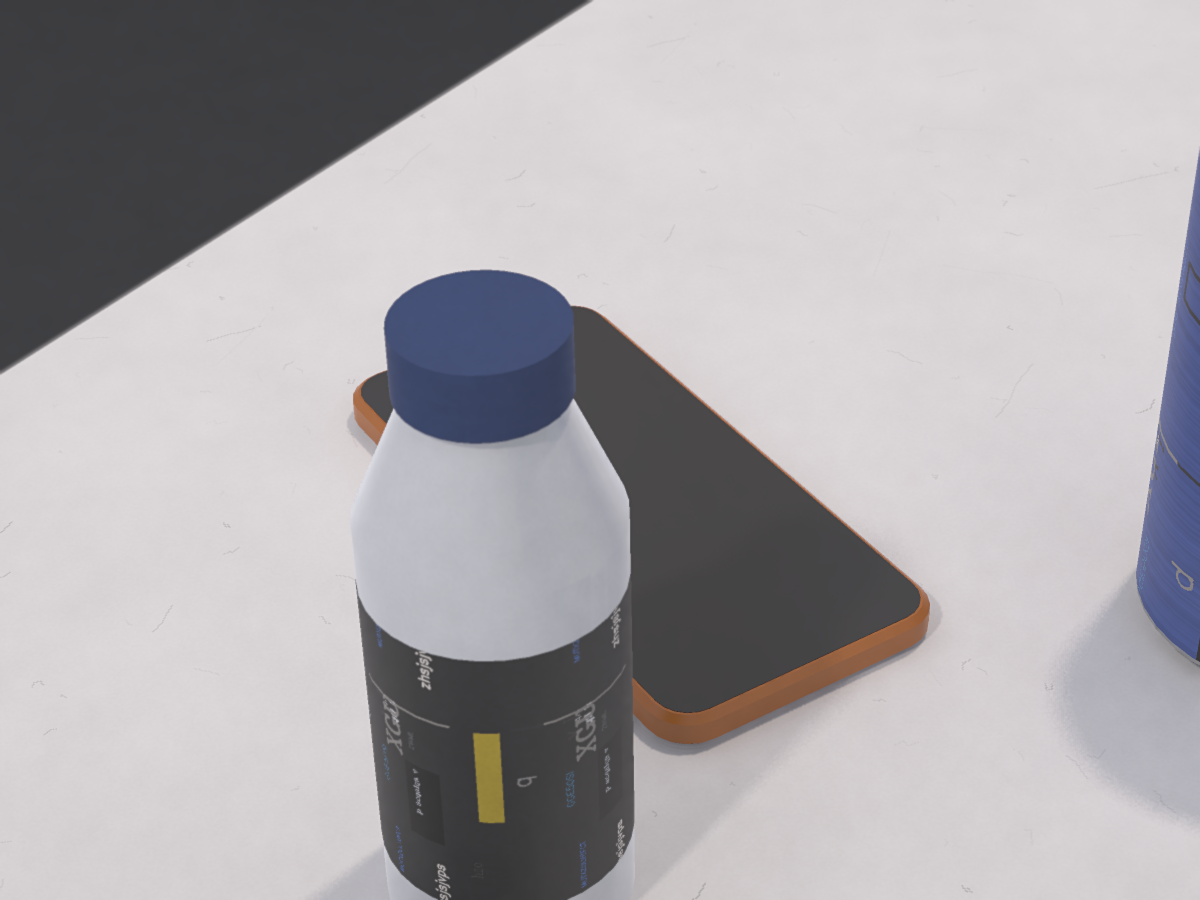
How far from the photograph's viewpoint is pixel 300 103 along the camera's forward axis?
262.7 centimetres

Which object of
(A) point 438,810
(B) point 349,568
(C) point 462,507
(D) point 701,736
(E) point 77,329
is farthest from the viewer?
(E) point 77,329

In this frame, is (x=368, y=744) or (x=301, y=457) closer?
(x=368, y=744)

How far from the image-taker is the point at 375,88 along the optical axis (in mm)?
2651

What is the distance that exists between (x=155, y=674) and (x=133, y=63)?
2.298 m

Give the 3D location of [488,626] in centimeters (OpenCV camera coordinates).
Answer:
(-1.8, 2.8, 38.8)

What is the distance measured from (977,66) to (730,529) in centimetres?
23.9

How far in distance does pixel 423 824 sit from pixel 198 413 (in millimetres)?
184

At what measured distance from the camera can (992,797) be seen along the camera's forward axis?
470 mm

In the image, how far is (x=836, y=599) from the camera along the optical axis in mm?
505

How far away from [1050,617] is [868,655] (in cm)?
4.4

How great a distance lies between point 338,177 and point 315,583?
0.569 feet

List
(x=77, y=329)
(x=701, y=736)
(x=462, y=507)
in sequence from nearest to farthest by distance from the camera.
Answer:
(x=462, y=507) → (x=701, y=736) → (x=77, y=329)

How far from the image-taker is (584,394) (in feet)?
1.855

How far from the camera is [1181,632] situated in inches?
19.42

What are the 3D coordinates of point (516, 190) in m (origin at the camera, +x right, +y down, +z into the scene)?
(-0.023, -0.071, 0.656)

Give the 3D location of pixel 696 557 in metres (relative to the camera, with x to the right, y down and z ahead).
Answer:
(0.021, 0.023, 0.517)

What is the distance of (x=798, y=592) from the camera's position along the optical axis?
1.663ft

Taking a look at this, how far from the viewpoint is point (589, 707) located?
0.407m

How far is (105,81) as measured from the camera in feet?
8.778

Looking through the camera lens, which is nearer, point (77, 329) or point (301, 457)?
point (301, 457)

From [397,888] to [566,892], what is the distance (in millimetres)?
33
